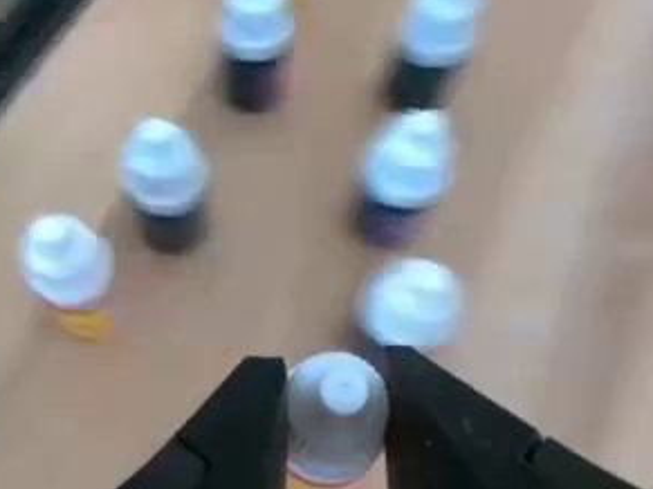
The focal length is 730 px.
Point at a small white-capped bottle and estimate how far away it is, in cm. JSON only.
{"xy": [66, 254], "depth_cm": 14.7}
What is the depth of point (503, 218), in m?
0.199
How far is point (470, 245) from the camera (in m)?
0.196
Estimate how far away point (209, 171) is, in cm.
20.1
